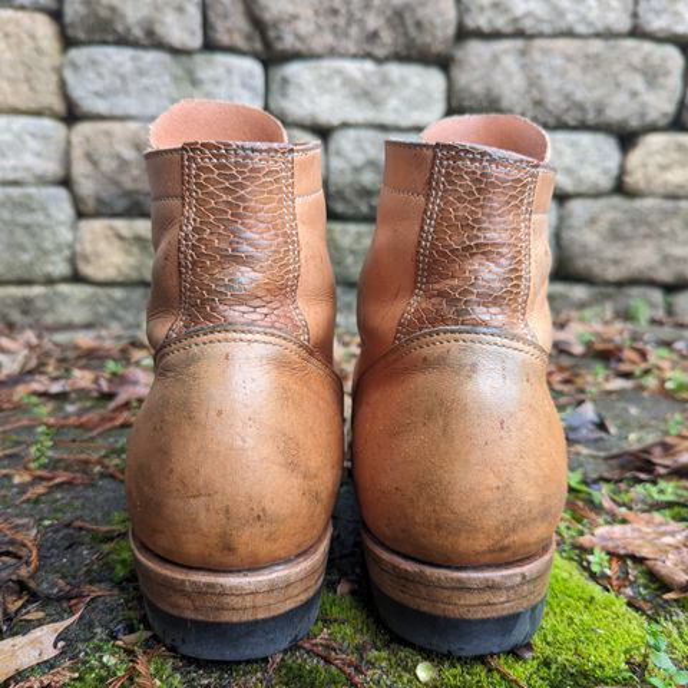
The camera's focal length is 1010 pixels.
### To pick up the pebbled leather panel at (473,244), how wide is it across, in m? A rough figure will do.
approx. 0.04 m

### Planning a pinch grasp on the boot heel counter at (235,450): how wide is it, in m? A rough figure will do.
approx. 0.08 m

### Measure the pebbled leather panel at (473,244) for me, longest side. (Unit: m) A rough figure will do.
approx. 0.07 m

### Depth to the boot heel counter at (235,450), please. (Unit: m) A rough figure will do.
approx. 0.36 m

